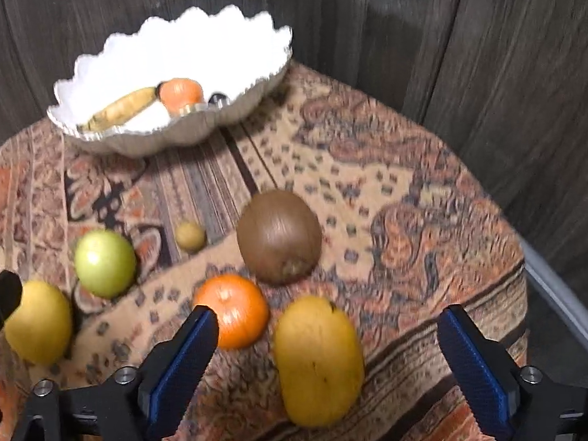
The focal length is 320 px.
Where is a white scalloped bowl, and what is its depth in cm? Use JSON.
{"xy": [266, 40], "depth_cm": 34.3}
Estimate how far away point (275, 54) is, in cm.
32.1
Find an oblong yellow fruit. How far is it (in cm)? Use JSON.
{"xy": [318, 360], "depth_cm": 15.9}
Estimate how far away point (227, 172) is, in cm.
27.8
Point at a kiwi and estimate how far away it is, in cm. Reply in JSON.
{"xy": [280, 242], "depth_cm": 19.1}
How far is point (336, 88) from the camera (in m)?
0.36
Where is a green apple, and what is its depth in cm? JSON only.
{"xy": [105, 262], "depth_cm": 18.0}
